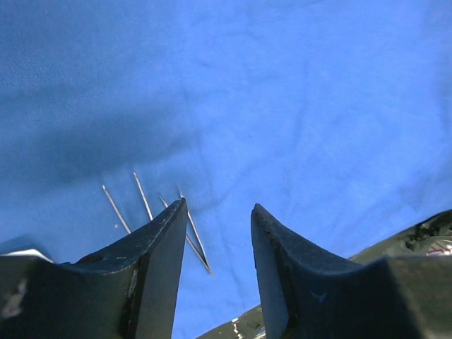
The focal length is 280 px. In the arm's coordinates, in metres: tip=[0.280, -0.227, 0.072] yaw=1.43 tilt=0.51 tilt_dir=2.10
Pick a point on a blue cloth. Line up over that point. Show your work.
Blue cloth: at (304, 109)
Spot straight below the gripper: (187, 160)
Error right in the picture ≈ 0.092 m
Error up in the picture ≈ 0.024 m
Picture right, in the arm's axes = (cos(yaw), sin(yaw)) = (cos(1.43), sin(1.43)) = (0.140, 0.990)
Picture up, in the arm's axes = (-sin(yaw), cos(yaw)) = (-0.990, 0.140)
Move = error right · picture right + error up · picture up = 0.092 · (0.140, 0.990) + 0.024 · (-0.990, 0.140) = (-0.011, 0.094) m
Goal = tip + move = (0.280, -0.227) + (-0.011, 0.094) = (0.269, -0.133) m
Length of the move = √((-0.011)² + 0.094²) = 0.095 m
Lined up already (within 0.02 m)? 0.095 ≥ 0.02, so no
